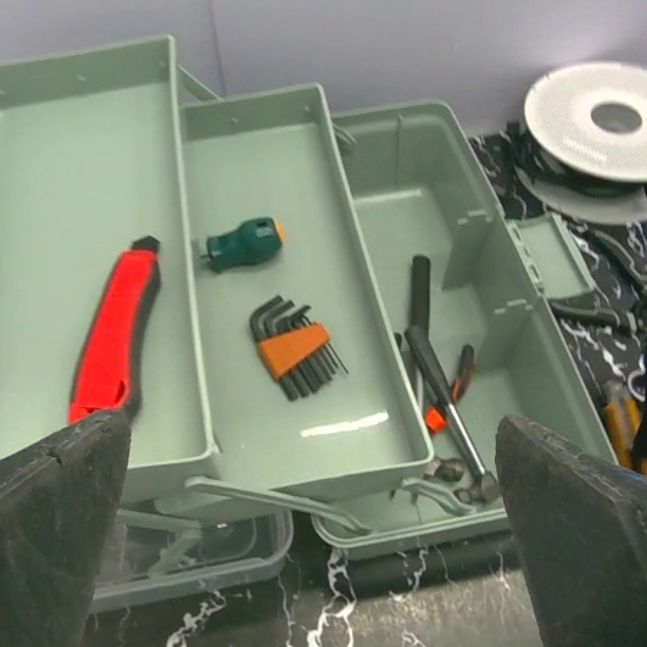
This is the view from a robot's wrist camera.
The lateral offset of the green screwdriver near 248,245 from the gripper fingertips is 5.4 cm to the left.
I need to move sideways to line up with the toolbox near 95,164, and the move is 17.4 cm to the left.
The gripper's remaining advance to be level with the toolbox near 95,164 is 34.2 cm.
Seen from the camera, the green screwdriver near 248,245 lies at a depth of 49.0 cm.
